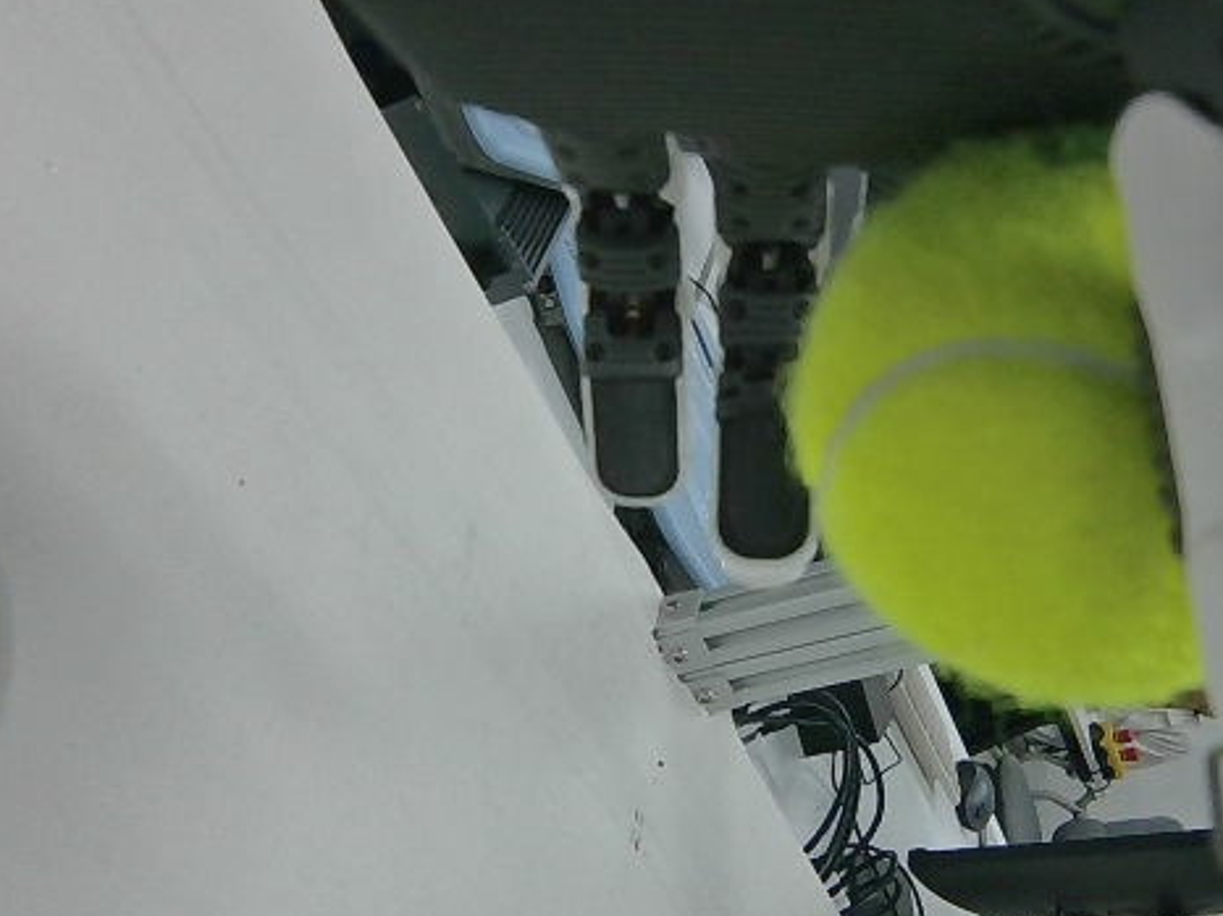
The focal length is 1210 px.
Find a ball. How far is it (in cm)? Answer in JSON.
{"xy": [982, 421], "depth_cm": 9.7}
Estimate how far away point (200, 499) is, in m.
0.38
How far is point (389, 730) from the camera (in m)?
0.43
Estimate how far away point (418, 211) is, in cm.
53.5
